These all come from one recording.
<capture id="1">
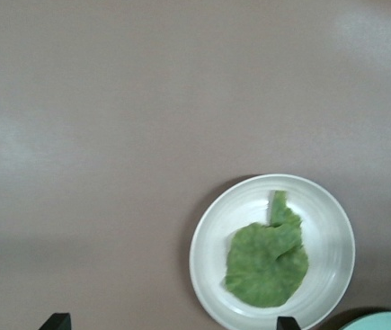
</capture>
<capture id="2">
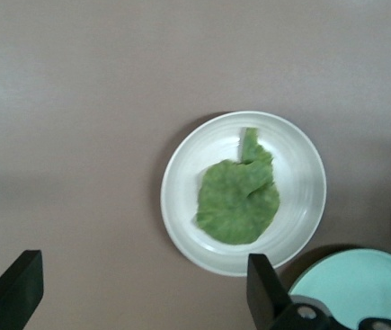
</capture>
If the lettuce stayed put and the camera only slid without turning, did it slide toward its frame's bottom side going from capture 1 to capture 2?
yes
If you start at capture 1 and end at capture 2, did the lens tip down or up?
down
